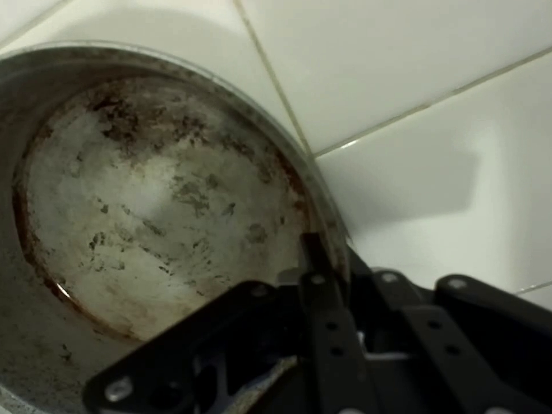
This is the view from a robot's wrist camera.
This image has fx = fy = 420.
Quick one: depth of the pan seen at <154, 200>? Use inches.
7.8 in

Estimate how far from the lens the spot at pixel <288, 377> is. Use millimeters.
91 mm

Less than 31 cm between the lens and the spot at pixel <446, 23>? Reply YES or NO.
YES

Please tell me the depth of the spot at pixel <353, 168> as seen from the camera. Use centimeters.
20.3 cm

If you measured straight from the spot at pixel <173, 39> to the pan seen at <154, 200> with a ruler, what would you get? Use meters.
0.074 m

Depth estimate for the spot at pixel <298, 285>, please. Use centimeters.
12.8 cm

